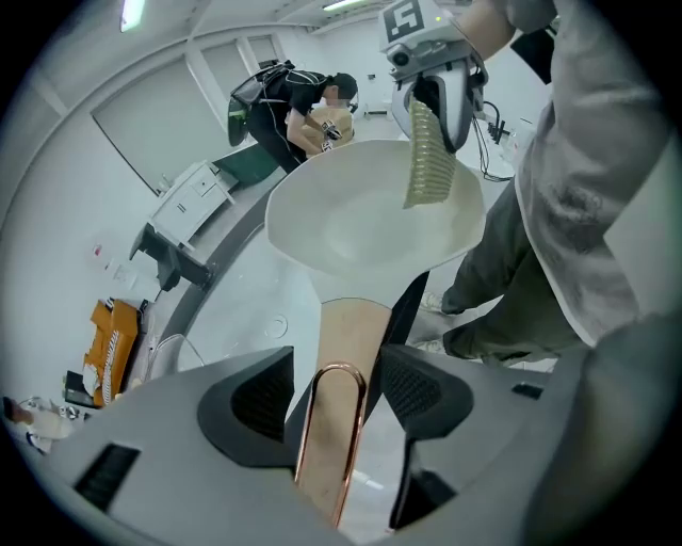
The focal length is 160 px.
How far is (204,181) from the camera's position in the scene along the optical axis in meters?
1.653

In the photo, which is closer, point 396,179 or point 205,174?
point 396,179

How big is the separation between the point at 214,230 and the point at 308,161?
2407 millimetres

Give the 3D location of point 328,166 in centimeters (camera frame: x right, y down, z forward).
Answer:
(-2.3, -20.6, 29.3)

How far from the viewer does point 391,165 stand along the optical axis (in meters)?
0.276

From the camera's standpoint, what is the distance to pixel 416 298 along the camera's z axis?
0.194 meters

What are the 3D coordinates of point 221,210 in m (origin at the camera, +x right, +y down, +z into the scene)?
(-1.923, -0.944, 2.169)

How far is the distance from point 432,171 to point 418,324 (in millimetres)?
869

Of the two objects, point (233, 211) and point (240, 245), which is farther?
point (233, 211)

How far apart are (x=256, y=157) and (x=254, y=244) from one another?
97.87 inches

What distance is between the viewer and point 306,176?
0.926 feet

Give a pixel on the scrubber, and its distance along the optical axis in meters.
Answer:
(429, 161), 0.105 meters

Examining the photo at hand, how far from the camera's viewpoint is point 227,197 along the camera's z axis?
2063 millimetres

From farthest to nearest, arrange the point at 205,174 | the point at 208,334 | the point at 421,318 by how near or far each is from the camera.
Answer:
the point at 205,174 → the point at 421,318 → the point at 208,334

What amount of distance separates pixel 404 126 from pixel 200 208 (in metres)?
2.684

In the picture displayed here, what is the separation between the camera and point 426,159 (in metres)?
0.103

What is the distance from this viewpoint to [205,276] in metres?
0.309

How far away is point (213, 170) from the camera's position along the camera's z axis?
193.3 centimetres
